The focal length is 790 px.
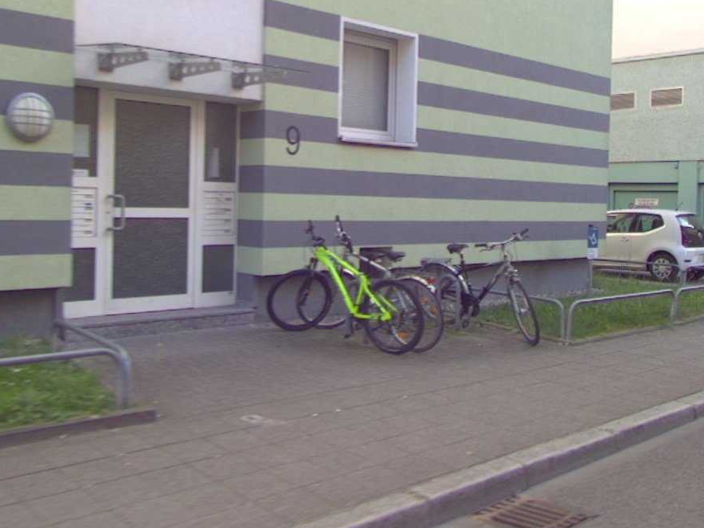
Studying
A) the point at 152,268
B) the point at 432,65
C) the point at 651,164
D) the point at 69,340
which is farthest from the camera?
the point at 651,164

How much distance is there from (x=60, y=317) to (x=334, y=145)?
377cm

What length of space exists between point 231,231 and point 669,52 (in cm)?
2198

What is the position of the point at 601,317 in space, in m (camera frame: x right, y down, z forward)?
(2.88, 0.59, 9.42)

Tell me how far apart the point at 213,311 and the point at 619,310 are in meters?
5.03

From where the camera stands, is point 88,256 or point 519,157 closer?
point 88,256

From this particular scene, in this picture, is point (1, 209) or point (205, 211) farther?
point (205, 211)

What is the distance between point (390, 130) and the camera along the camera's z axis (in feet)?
32.6

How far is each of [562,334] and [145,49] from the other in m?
5.17

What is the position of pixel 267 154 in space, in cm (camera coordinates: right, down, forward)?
(-89, -110, 821)

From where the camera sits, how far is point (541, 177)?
11.7 m

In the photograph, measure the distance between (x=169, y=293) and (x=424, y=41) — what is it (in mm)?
4405

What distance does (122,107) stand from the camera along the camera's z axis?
294 inches

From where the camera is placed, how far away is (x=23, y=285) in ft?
21.8

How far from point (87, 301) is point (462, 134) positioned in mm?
5335

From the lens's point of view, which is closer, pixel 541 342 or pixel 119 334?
pixel 119 334

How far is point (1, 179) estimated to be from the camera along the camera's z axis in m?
6.32

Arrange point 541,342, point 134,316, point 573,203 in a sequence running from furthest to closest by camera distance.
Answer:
point 573,203 > point 541,342 > point 134,316

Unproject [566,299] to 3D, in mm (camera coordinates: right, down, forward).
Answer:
(2740, 421, 10424)

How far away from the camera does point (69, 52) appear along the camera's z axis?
6.59 metres

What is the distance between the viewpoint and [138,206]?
25.3 ft

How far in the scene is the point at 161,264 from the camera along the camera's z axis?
311 inches

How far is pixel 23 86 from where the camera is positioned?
20.9ft
